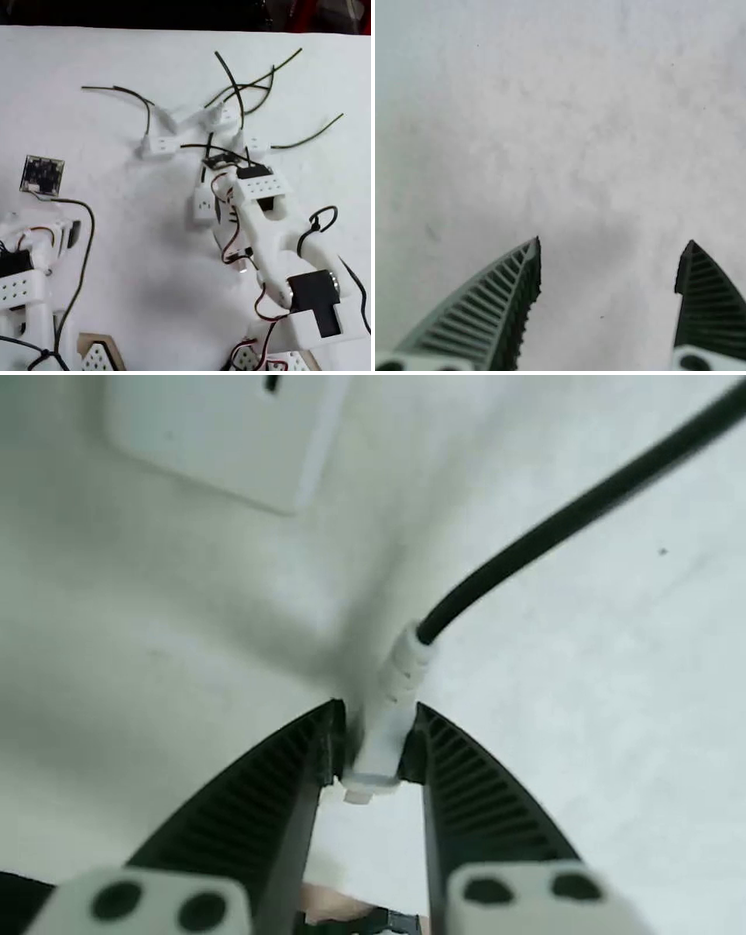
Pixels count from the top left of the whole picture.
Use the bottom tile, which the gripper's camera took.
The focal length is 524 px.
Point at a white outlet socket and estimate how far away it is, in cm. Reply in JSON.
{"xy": [223, 435], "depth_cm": 7.0}
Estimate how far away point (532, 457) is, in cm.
8.9
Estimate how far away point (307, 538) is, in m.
0.101
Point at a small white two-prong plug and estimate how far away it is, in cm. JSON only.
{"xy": [391, 683], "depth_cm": 10.7}
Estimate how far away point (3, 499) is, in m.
0.099
